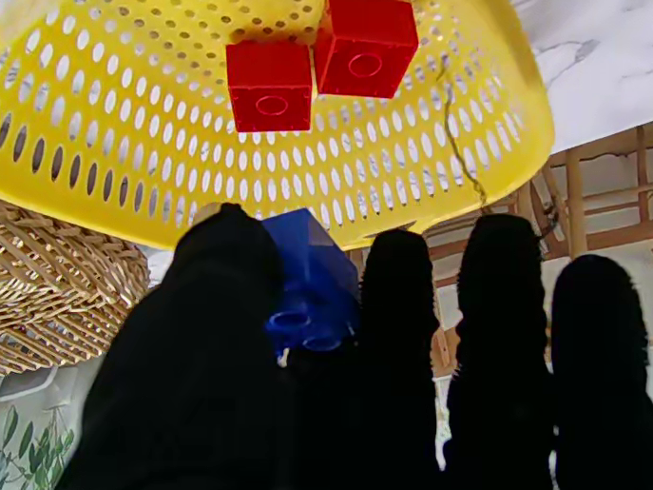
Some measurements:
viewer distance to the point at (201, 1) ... 19.3 centimetres
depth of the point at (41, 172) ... 18.7 centimetres
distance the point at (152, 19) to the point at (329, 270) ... 13.0 centimetres
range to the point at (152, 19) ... 19.8 centimetres
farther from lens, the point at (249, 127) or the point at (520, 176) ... the point at (249, 127)
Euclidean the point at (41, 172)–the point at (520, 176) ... 17.0 centimetres
